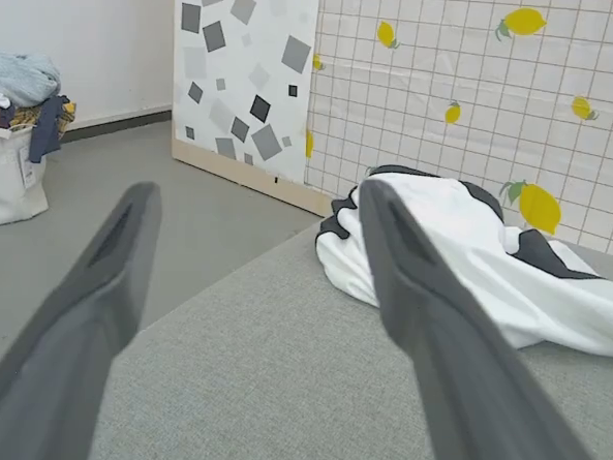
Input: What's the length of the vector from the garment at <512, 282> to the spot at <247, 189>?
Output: 122 cm
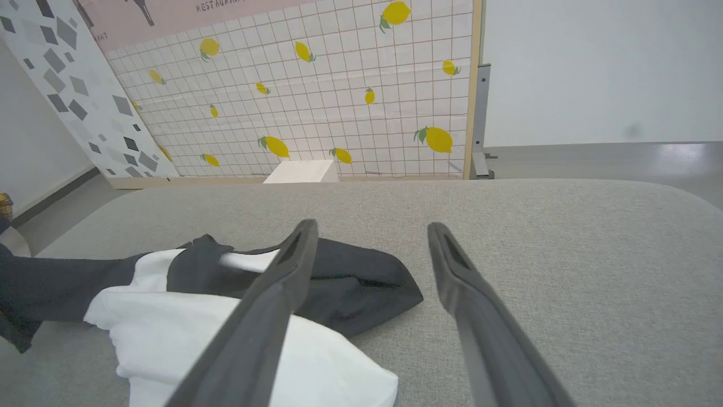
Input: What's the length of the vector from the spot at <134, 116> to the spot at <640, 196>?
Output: 154 cm
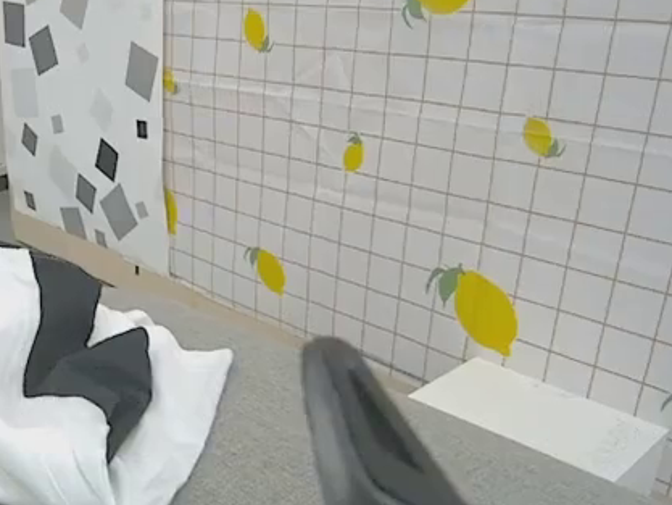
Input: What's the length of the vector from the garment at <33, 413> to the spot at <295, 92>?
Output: 83 cm
